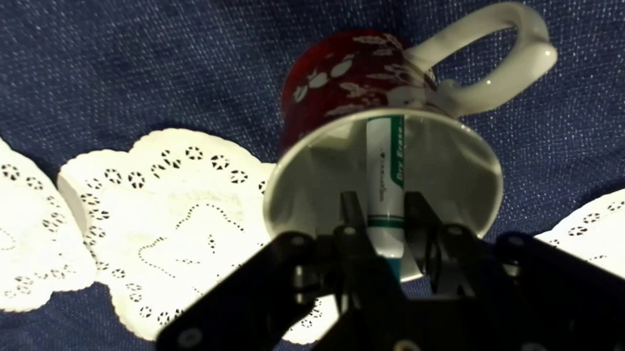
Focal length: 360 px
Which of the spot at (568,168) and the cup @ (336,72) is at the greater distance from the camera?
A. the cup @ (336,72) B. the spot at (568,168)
B
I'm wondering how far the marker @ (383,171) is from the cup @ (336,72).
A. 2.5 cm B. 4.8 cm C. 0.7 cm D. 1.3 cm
B
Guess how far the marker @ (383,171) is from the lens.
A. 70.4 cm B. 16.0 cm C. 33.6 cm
B
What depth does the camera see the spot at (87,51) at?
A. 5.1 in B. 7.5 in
B
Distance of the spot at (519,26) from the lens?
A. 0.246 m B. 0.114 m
B
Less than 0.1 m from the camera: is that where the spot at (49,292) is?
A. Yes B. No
B
